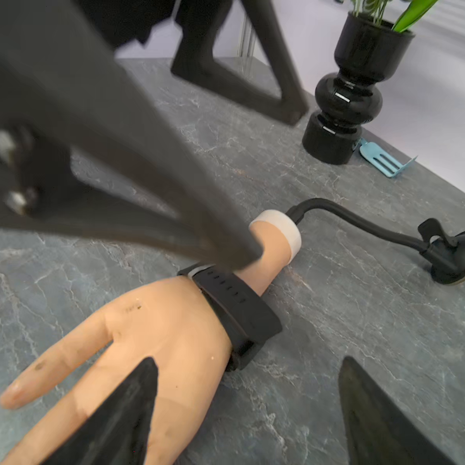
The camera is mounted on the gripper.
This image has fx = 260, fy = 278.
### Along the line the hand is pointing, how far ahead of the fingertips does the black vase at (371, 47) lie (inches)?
Estimated 13.0 in.

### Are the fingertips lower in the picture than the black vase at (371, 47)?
Yes.

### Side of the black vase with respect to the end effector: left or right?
Hmm, right.

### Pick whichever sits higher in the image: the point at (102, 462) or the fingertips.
The fingertips are higher in the image.

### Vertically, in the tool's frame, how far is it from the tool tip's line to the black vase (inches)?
The black vase is 5.1 in up.

